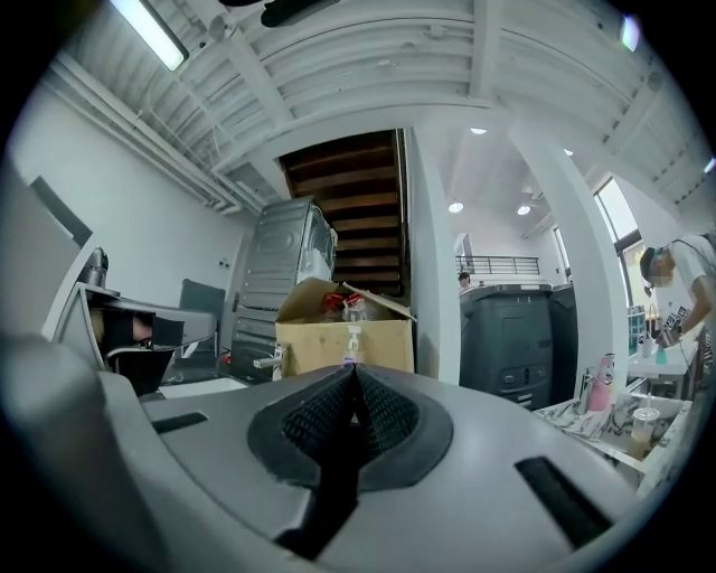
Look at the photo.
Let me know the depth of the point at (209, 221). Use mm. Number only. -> 1939
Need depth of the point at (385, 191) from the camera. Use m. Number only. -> 1.745
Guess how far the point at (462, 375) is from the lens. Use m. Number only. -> 0.801
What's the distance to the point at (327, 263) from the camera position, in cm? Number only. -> 135.7
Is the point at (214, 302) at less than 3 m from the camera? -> yes
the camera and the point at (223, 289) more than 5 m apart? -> no
